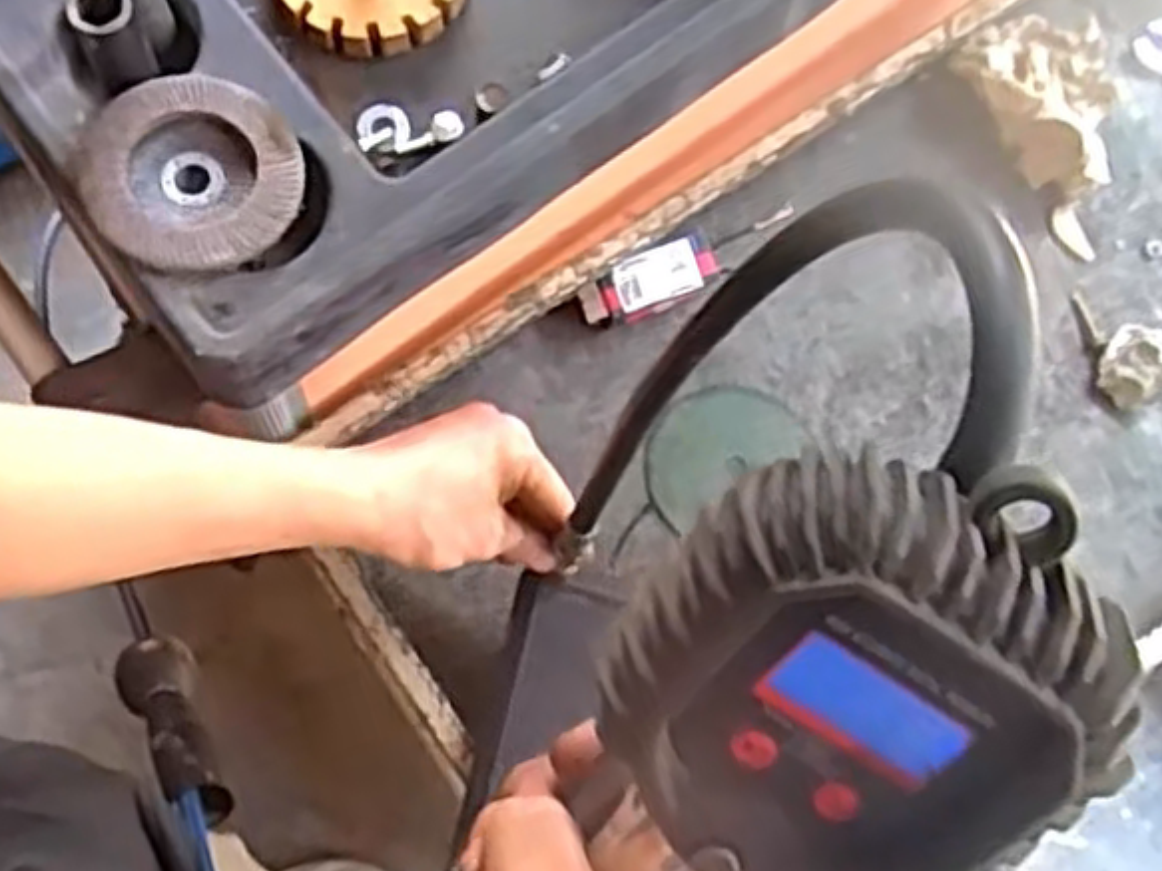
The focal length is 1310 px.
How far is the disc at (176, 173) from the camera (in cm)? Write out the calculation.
Opposite edges: (72, 171), (307, 171)
Actual size ~ 10.0 cm
Apparent size = 307 - 72 = 235 px
Distance = focal length * actual size / apparent size = 1310 * 10.0 / 235 = 55.7 cm
